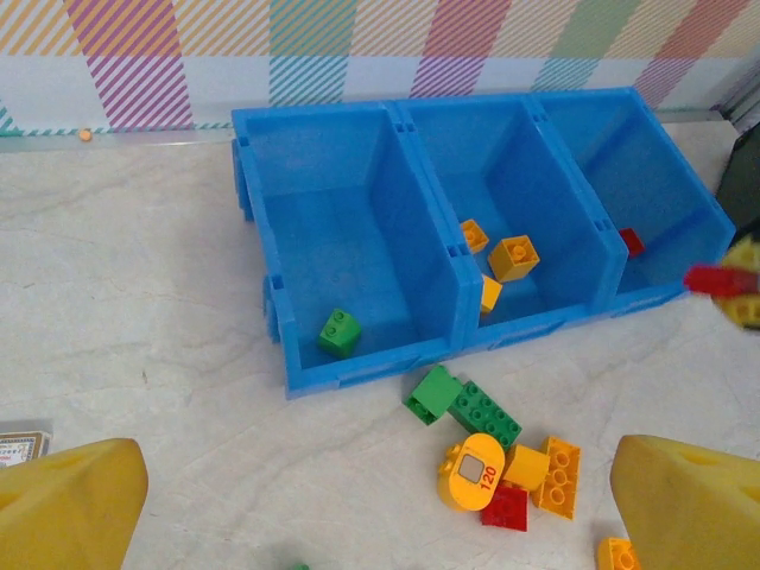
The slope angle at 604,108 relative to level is 85°.
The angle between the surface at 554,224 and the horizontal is 89°.
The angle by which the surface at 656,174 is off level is 89°.
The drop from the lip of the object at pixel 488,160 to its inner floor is 11.0 cm.
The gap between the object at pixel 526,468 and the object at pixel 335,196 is 9.6 cm.
